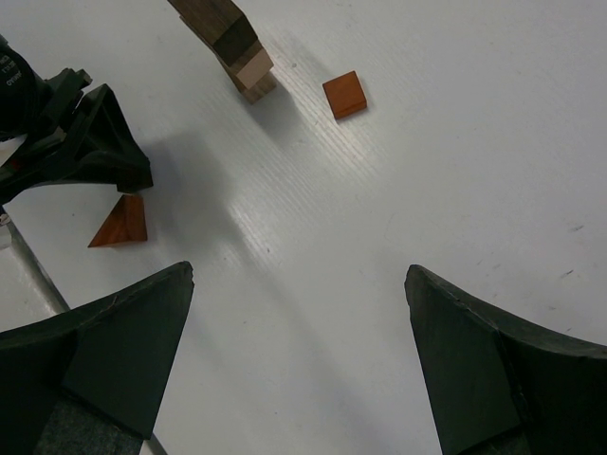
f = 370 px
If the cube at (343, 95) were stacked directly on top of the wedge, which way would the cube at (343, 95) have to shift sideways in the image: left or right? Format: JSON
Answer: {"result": "left"}
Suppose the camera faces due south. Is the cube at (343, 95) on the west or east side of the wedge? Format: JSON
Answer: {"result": "west"}
